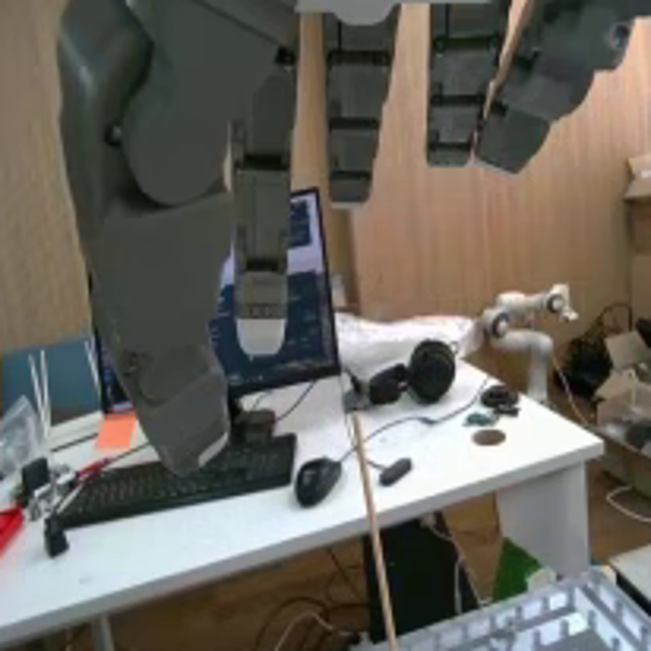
Under 1.3 metres from the camera, the spot at pixel <330, 336>? Yes or no? -> yes
In this image, which is closer: the spot at pixel <225, 649> or the spot at pixel <636, 481>? -> I'd say the spot at pixel <225, 649>.
how far away is the spot at pixel <620, 241> from the camera in this shot -> Close to 2.85 metres.
Quick one: depth of the spot at pixel <45, 134>? -> Looks like 2.45 metres.
What's the camera depth reading for the spot at pixel <383, 235>? -> Depth: 2.44 metres.
Estimate the camera's range to the spot at pixel <633, 308>. -> The spot at pixel <633, 308> sits about 2.86 metres away.
Estimate, in the real 3D scene, the distance from the spot at pixel <225, 649> to the spot at pixel <633, 308>. -> Estimated: 2.93 metres.
